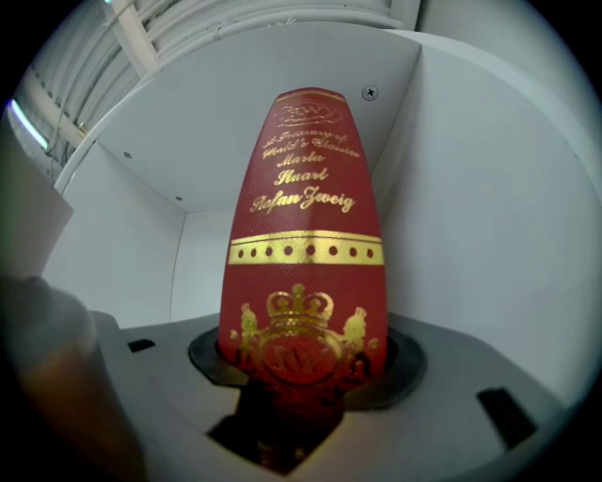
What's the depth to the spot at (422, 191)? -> 9.4 centimeters
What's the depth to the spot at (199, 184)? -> 18.3 centimeters
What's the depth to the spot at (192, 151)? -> 12.8 centimeters
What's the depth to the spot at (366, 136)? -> 12.1 centimeters
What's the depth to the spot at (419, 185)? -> 9.8 centimeters
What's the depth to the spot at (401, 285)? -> 13.2 centimeters
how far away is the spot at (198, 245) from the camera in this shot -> 24.8 centimeters
